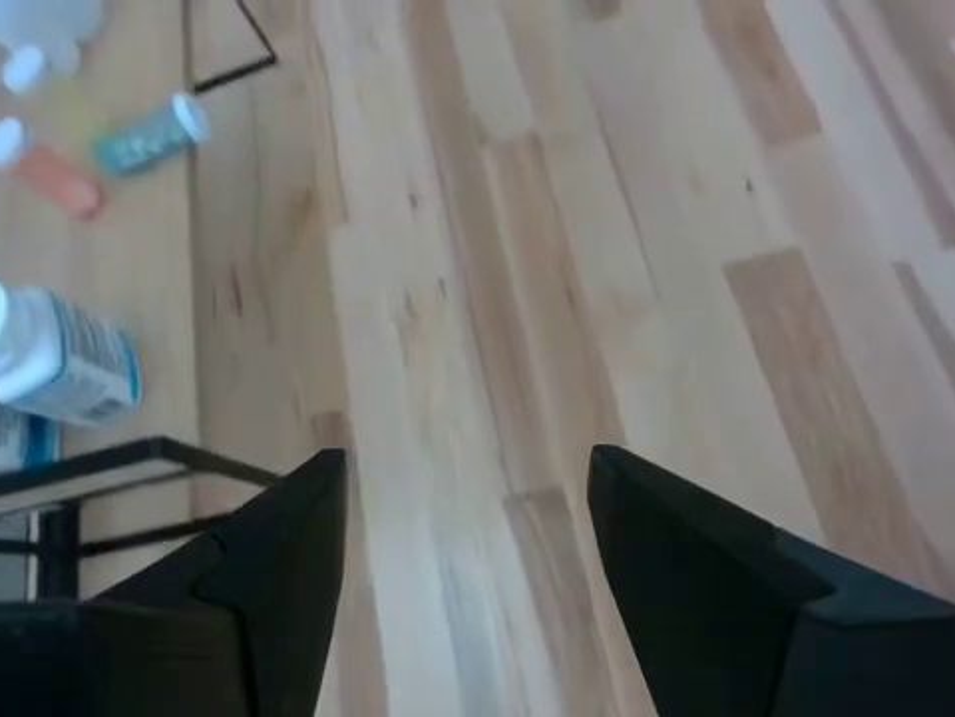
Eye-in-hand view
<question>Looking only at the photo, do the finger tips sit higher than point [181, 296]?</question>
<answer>no</answer>
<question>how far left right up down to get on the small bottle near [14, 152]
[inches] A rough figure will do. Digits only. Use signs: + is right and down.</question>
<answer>[-8, -2]</answer>
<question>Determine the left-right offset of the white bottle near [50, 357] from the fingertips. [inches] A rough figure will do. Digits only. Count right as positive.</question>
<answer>-6</answer>
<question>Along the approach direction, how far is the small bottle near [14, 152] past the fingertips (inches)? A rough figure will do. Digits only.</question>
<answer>10</answer>
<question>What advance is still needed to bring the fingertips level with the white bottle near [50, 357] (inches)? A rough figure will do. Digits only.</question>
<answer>6</answer>
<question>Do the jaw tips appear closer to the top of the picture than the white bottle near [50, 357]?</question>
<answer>no</answer>
